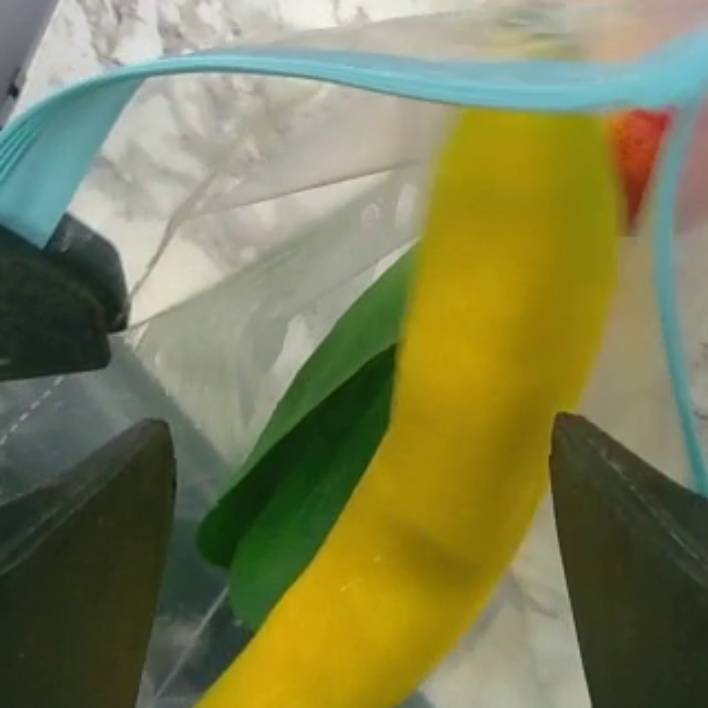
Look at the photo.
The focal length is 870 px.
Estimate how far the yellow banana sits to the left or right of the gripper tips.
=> Left: 14 mm
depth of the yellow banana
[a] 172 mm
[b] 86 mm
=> a
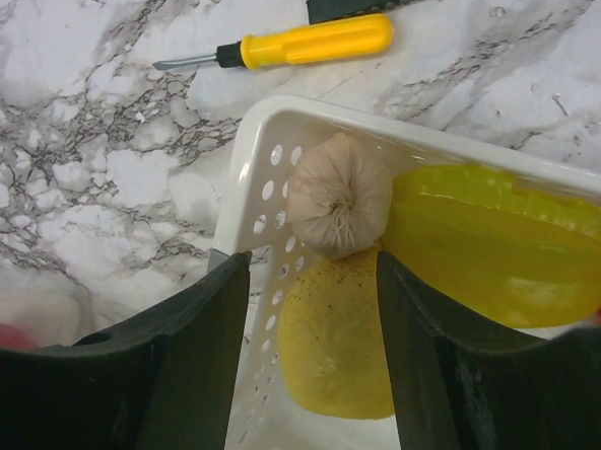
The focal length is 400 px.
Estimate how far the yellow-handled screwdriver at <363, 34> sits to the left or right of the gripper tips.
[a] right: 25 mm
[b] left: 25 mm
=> a
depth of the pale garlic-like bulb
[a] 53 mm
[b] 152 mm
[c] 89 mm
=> b
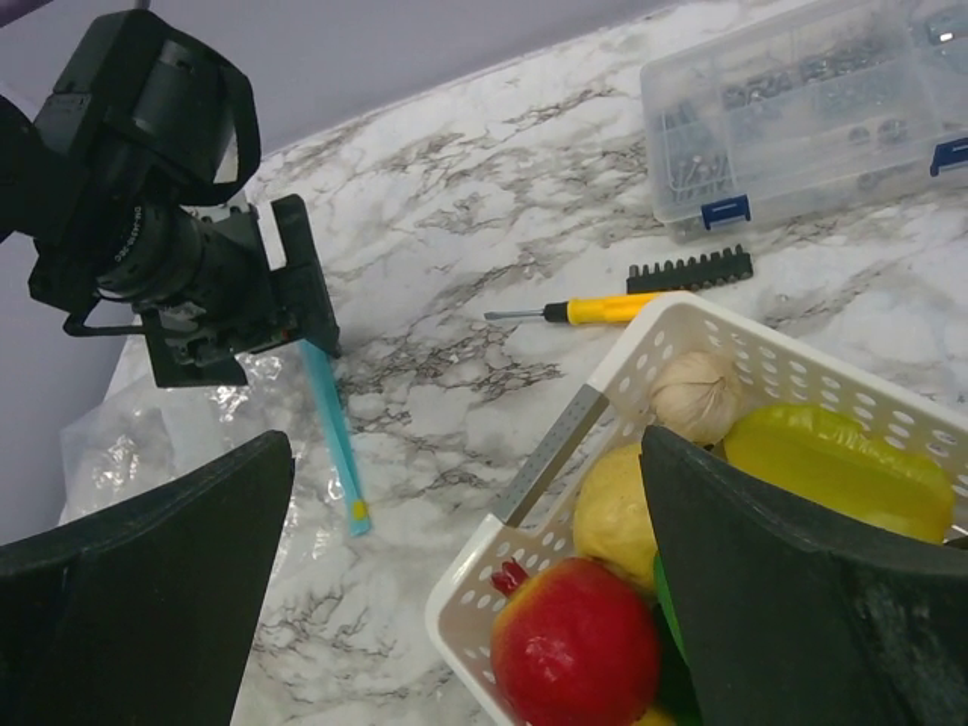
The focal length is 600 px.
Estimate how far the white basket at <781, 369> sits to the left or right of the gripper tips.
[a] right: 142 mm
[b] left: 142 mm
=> a
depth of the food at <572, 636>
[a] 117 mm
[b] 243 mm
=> b
